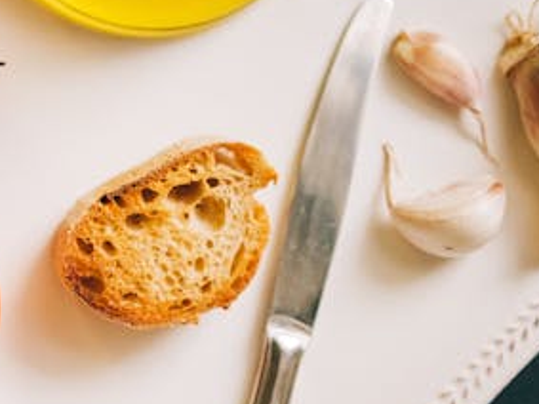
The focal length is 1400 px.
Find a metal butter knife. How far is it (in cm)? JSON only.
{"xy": [292, 303], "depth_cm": 40.2}
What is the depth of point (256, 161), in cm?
39.1
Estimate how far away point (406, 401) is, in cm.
40.8
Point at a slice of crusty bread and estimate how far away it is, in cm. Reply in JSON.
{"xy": [168, 235], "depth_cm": 38.8}
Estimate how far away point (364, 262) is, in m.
0.409
